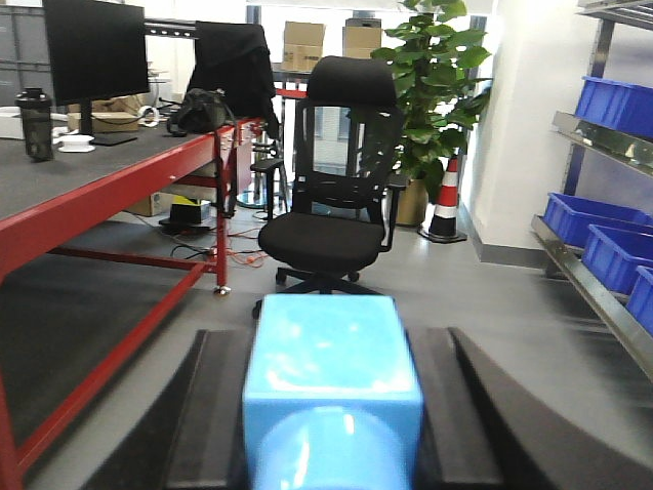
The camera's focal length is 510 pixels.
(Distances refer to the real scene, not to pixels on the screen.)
Length of the straight line joining the point at 145,455 and the point at 431,393? No need to be exact. Write numbers in words. -> five centimetres
Length of the straight line joining the point at 599,259 and the point at 218,101? No need to be exact. Write numbers in words. -> one hundred sixty-one centimetres
Length of the straight line joining the point at 276,363 and the point at 154,318? No need to be exact. Write numbers in words. -> one hundred ninety-five centimetres
So how far away from us is the point at 431,393 in this picture? No need to be exact. Write numbers in words. -> nine centimetres
Depth reading at the point at 218,101? No need to be exact. Write numbers in words. -> two hundred ten centimetres
The point at 145,455 closer than the point at 154,318? Answer yes or no. -> yes
For this image, determine the depth of the point at 213,46. No need to be exact. Write numbers in words. -> two hundred twenty-four centimetres
